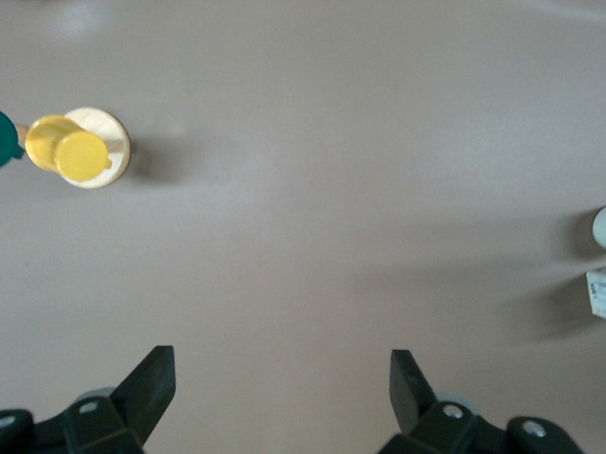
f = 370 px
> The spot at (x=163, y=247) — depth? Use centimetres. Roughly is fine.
Looking through the camera, the spot at (x=163, y=247) is about 62 cm away.
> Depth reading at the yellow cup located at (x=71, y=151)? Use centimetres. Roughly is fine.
From the look of it, the yellow cup located at (x=71, y=151) is 45 cm from the camera.
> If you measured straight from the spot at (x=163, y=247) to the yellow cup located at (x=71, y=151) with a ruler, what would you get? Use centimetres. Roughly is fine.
Measured in 3D, the distance from the spot at (x=163, y=247) to the yellow cup located at (x=71, y=151) is 21 cm.
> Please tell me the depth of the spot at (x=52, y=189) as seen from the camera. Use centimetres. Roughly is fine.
Along the camera's viewing axis, the spot at (x=52, y=189) is 62 cm out.
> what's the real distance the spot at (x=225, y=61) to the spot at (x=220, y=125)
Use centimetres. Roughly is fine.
The estimated distance from the spot at (x=220, y=125) to the spot at (x=225, y=61) is 10 cm.
